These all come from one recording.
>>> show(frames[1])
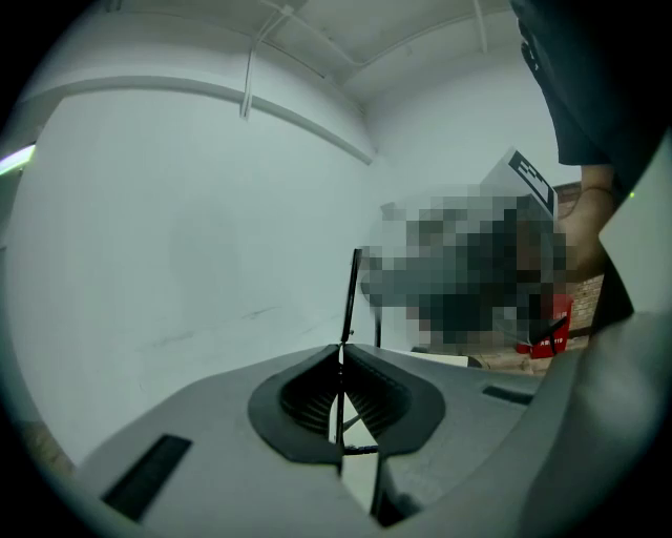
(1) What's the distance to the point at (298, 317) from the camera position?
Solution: 67.1 centimeters
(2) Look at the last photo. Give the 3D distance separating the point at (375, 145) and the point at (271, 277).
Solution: 186.9 centimeters
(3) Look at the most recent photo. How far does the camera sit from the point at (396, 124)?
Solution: 136.8 centimeters
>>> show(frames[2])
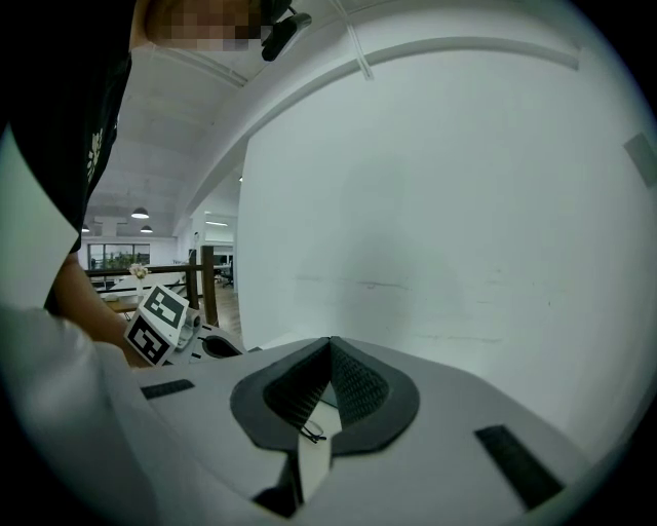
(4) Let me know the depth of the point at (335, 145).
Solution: 57.4 centimeters
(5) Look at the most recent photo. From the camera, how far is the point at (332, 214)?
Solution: 58.8 centimeters
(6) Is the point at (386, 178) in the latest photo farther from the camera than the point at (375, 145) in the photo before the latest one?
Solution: Nope
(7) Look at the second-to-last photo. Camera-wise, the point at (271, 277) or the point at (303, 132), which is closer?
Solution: The point at (271, 277)
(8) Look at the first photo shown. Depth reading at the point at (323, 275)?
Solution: 81.5 centimeters
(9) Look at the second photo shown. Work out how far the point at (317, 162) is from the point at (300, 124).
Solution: 34.3 centimeters
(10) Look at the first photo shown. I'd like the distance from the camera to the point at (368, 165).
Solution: 148.2 centimeters
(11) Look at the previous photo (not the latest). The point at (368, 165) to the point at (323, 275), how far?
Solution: 135.8 centimeters
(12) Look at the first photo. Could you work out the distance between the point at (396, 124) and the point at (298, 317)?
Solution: 214.1 centimeters
